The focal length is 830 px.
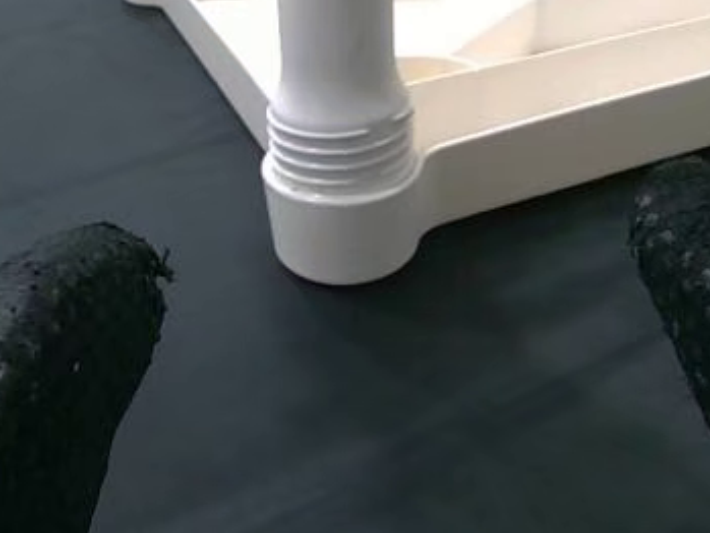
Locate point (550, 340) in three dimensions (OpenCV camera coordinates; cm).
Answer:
(6.0, 2.2, 25.7)

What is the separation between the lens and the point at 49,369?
0.072 m

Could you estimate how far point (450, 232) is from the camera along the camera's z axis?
0.986 ft

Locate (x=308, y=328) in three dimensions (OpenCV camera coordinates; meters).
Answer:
(-0.015, 0.019, 0.265)

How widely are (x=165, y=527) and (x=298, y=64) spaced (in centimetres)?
12.8

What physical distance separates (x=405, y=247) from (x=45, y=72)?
26.7cm

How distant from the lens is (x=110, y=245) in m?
0.089

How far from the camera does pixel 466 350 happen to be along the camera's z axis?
25.5 centimetres

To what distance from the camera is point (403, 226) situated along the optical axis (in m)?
0.268

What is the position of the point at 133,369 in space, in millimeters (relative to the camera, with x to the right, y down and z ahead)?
(-25, 11, 92)

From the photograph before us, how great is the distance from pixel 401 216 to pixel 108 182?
144 millimetres

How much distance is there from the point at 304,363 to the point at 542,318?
0.077 meters

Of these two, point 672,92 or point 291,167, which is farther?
point 672,92

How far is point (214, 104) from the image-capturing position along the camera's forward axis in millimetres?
397

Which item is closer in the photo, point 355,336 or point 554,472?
point 554,472

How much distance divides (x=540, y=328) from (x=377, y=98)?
8.8cm

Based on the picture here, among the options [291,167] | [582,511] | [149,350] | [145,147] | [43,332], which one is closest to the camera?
[43,332]

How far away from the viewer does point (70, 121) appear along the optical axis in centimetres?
39.0

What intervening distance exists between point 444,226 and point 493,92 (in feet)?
0.172

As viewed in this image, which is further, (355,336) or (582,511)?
(355,336)

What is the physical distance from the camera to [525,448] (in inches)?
8.85

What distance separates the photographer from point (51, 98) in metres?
0.410

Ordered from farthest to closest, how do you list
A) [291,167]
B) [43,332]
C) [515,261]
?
[515,261] > [291,167] > [43,332]
